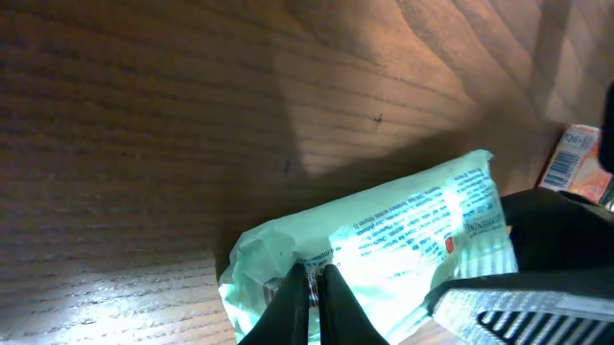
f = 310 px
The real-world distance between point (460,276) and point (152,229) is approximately 114 millimetres.
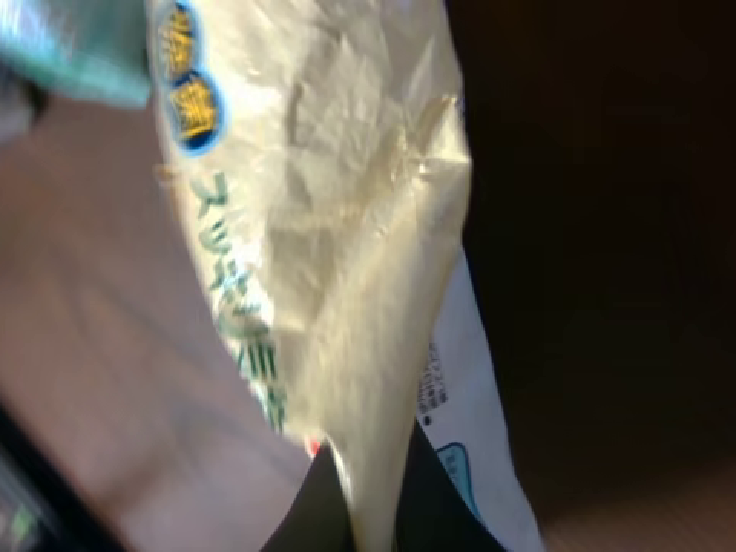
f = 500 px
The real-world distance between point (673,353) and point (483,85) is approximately 94 millimetres.
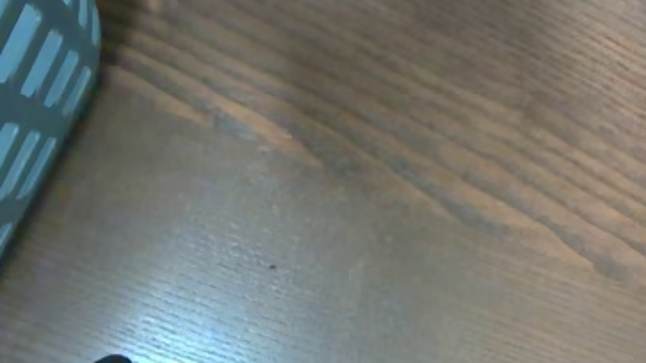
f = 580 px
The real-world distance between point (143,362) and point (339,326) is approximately 94 millimetres.
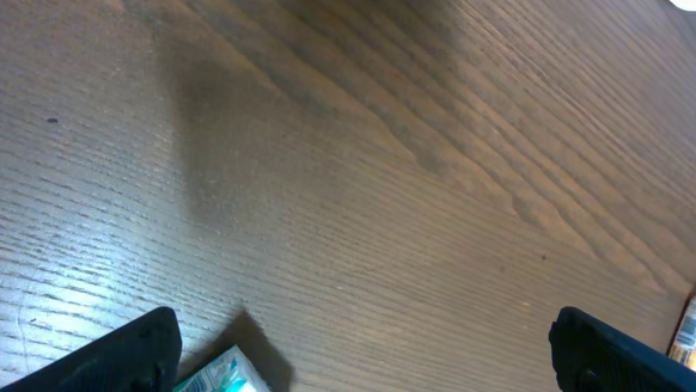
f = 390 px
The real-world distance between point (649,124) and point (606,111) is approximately 53 millimetres.
